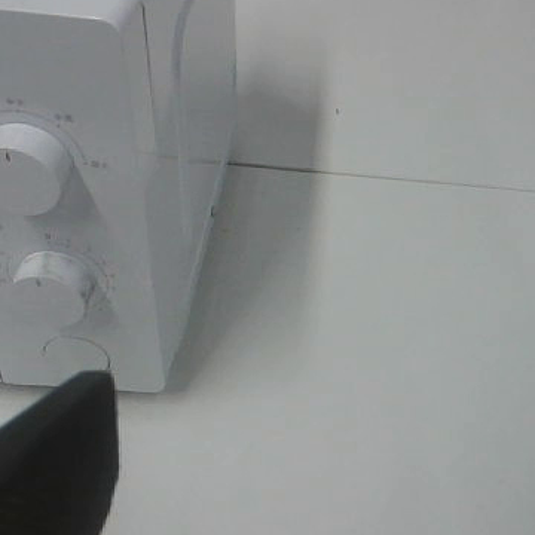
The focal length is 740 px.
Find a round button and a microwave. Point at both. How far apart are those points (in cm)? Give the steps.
Round button: pixel (21, 170), depth ≈ 30.7 cm
Microwave: pixel (57, 48), depth ≈ 29.0 cm
Difference in the image plane ≈ 5.0 cm
Depth difference = 30.7 − 29.0 = 1.7 cm
Straight-line distance = √(difference in the image plane² + depth difference²) = √(5.0² + 1.7²) = 5.3 cm
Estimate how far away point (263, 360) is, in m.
0.47
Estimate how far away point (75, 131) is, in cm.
31.4
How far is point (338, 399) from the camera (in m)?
0.46
